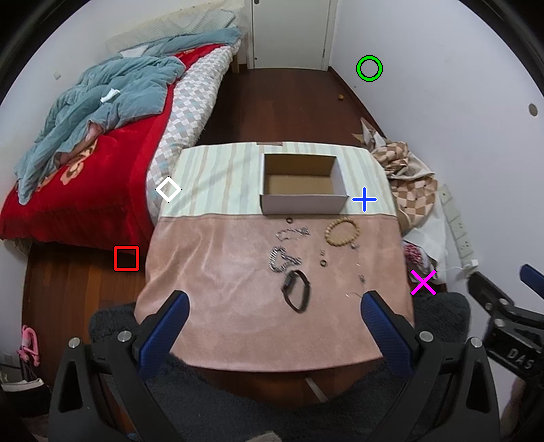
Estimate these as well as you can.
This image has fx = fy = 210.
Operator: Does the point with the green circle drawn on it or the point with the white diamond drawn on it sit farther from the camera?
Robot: The point with the green circle drawn on it sits farther back.
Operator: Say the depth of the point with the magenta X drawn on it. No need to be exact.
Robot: Roughly 0.77 meters.
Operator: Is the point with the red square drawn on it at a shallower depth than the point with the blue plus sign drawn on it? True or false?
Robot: false
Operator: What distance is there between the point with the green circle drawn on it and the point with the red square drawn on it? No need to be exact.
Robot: Looks like 2.03 meters.
